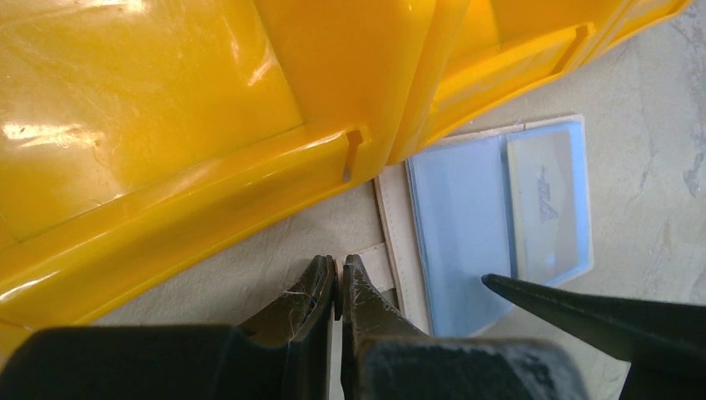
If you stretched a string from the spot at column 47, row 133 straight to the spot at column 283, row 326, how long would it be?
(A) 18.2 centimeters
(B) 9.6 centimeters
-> B
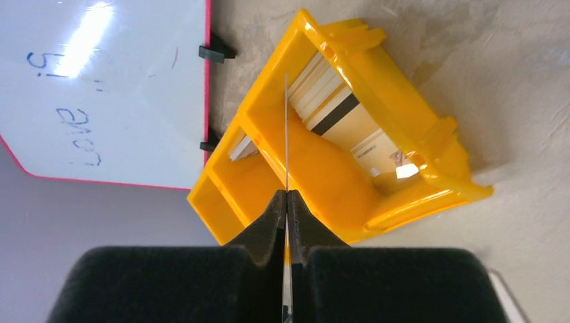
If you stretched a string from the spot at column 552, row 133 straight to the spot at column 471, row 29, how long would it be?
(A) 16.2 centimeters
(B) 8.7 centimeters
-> B
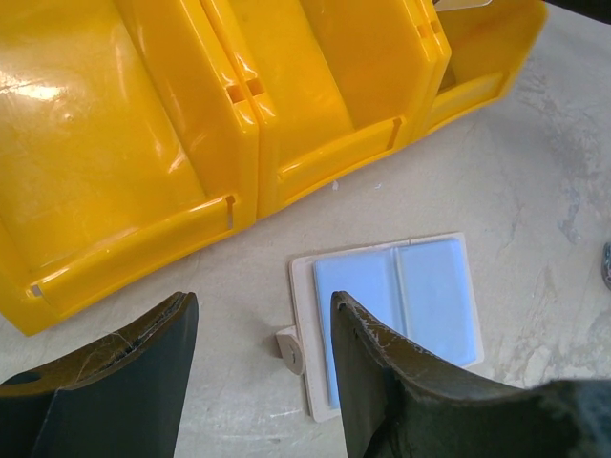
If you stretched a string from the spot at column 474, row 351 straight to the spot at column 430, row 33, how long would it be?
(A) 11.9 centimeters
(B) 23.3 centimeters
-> B
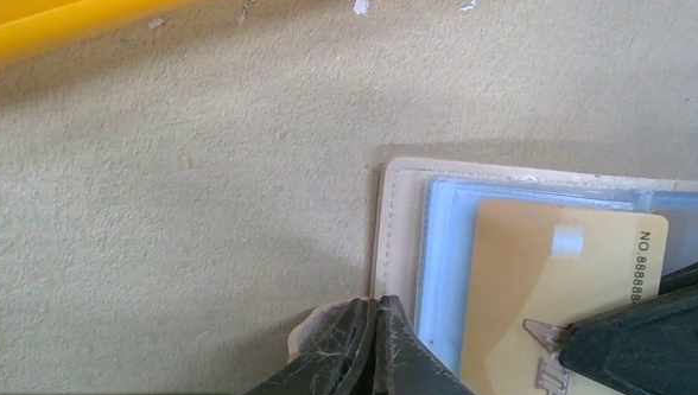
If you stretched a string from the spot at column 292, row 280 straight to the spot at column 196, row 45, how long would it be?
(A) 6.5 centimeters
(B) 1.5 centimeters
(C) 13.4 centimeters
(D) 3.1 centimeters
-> A
